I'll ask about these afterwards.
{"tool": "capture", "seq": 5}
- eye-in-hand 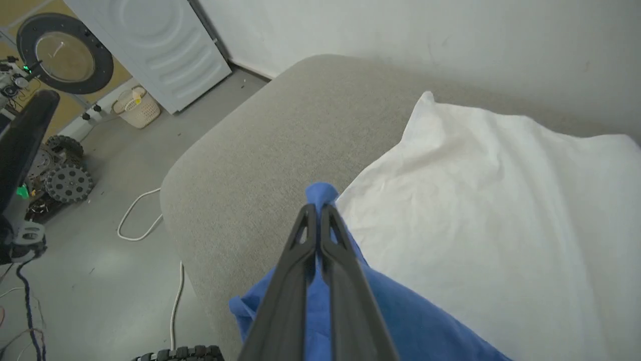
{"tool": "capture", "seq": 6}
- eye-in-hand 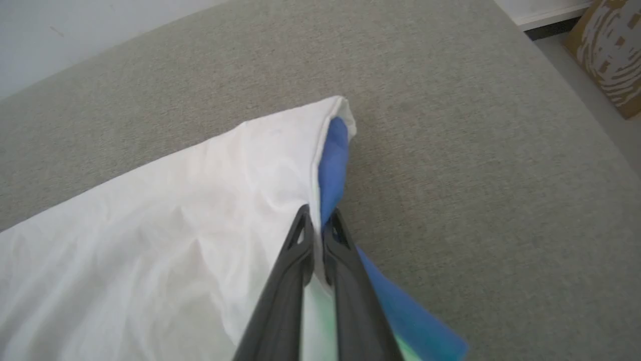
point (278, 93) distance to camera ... 0.204 m.
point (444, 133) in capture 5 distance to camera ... 0.294 m.
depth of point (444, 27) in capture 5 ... 0.440 m.
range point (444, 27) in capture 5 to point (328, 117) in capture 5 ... 0.286 m.
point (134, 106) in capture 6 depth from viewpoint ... 0.228 m.
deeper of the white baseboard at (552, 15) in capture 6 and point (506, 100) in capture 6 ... The white baseboard at (552, 15) in capture 6.
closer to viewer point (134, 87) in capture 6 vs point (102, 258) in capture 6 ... Point (102, 258) in capture 6.
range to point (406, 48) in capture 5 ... 0.533 m.
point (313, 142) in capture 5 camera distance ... 0.353 m.
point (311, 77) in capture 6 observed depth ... 0.207 m.
